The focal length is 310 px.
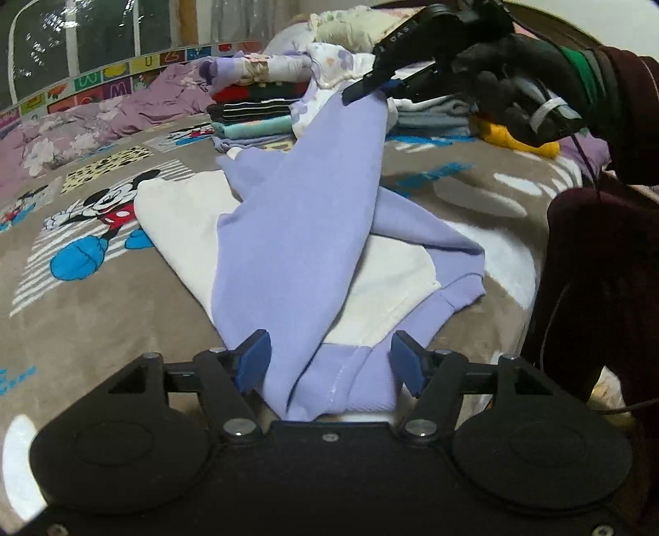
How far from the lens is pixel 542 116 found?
0.17 m

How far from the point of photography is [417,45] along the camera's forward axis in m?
0.20

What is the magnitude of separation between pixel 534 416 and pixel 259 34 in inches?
83.55

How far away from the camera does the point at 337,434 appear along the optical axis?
0.194 feet

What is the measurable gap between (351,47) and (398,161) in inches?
24.75

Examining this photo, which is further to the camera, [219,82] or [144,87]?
[144,87]

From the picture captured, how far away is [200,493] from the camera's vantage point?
0.04m

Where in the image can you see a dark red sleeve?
(626, 103)

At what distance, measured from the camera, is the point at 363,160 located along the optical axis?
0.22m

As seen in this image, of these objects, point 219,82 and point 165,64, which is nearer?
point 219,82

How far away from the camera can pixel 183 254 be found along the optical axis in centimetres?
22.1

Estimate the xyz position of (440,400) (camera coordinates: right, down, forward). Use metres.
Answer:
(0.027, 0.034, 0.069)

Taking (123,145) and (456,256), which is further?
(123,145)

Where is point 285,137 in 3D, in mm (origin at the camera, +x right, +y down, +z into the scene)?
(-92, -253, 569)

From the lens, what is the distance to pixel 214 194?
0.30 meters

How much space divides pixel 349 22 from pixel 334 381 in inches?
42.82

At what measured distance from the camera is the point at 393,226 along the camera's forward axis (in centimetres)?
24.7

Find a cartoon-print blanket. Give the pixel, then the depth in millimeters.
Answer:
(103, 313), 171 millimeters

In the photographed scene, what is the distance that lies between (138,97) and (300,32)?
2.537 feet
